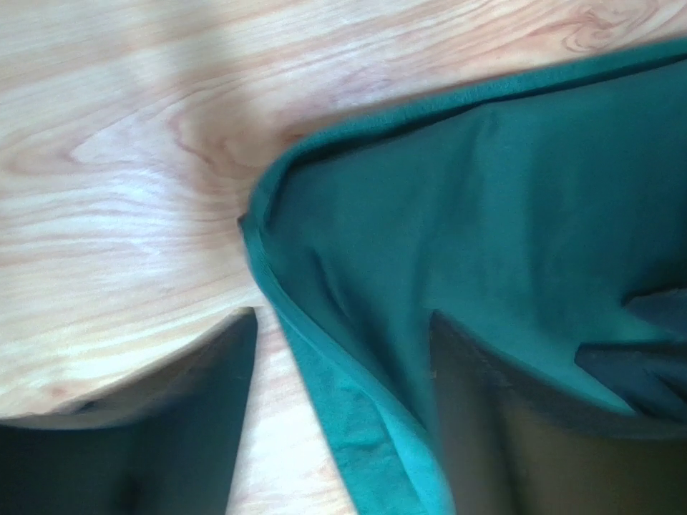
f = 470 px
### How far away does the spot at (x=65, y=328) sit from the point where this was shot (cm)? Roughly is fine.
~20 cm

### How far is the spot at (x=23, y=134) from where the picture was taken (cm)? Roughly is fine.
~17 cm

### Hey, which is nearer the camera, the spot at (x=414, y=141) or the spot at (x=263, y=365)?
The spot at (x=414, y=141)

